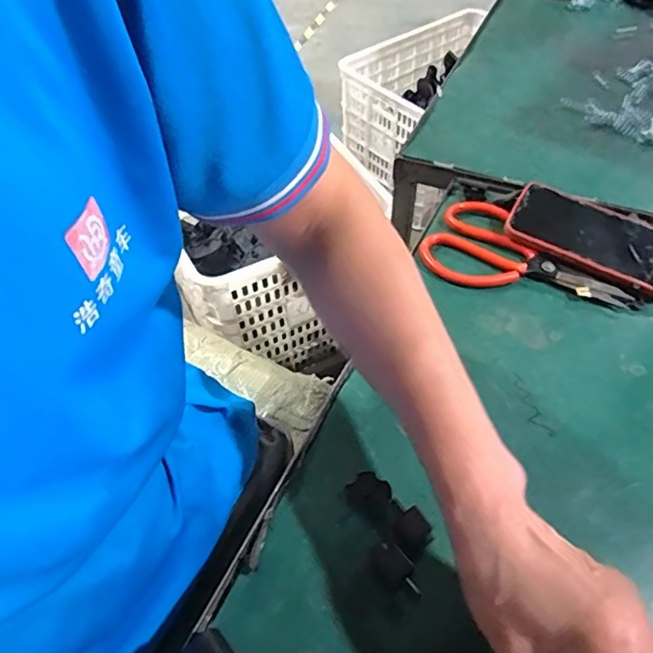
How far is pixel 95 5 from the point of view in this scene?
18.1cm

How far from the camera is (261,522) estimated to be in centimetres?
35.1

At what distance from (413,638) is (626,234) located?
0.408 m

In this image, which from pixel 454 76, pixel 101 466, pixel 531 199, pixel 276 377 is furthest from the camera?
pixel 454 76

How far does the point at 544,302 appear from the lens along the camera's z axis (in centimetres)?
47.8

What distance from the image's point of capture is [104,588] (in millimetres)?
301

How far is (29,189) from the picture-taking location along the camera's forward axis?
186mm

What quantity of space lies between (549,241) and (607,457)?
0.698 ft

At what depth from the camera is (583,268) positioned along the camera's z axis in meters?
0.481

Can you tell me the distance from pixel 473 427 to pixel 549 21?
0.871 m

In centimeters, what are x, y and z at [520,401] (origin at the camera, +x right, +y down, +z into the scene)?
(15.5, 6.1, 41.1)

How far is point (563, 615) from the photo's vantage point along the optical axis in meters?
0.220

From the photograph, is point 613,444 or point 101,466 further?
point 613,444

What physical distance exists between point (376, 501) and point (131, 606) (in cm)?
17.2

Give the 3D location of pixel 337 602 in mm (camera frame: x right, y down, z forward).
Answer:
(7, 177, 322)

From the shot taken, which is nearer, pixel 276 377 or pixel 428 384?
pixel 428 384

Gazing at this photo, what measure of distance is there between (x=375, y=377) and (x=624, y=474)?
207 mm

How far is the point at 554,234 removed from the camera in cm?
50.0

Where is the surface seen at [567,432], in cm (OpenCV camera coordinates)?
(18.6, 8.2, 39.2)

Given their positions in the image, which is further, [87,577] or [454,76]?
[454,76]

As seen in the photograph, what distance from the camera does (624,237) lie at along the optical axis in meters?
0.493

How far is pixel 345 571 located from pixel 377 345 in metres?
0.154

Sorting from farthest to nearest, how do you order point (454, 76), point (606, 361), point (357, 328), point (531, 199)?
point (454, 76), point (531, 199), point (606, 361), point (357, 328)
